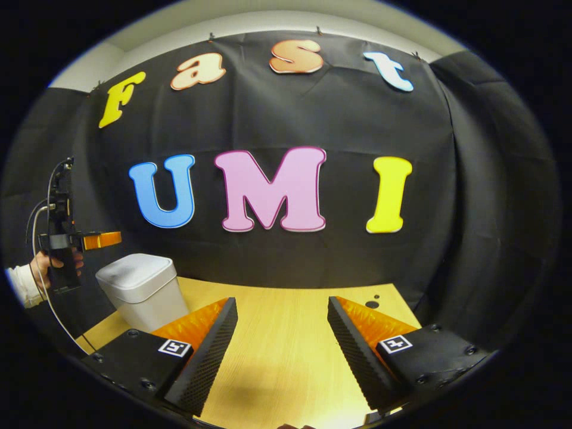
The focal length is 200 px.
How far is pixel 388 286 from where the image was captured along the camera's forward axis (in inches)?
31.55

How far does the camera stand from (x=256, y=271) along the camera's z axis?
0.799 metres

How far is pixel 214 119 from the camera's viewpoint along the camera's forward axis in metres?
0.616

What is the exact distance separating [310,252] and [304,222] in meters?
0.148

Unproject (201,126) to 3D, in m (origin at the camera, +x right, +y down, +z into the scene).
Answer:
(-0.325, -0.393, 0.619)

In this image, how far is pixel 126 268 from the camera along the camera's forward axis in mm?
385

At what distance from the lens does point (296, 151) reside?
2.142ft

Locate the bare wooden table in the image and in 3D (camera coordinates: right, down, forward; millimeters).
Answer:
(282, 358), at (-3, 474, 405)

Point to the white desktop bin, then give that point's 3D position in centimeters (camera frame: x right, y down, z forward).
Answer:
(143,289), at (-36.0, 21.5, 34.7)

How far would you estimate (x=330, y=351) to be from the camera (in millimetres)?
430

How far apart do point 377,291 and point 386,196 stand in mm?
500

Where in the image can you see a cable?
(52, 311)

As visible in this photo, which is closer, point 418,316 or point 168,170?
point 168,170

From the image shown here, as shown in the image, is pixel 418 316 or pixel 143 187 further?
pixel 418 316

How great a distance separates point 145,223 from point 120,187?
0.226m

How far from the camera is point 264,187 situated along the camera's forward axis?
27.18 inches

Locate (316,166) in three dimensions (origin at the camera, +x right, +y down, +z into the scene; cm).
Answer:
(11.0, -19.7, 66.8)

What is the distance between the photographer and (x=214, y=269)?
78.6cm

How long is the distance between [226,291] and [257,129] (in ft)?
2.496
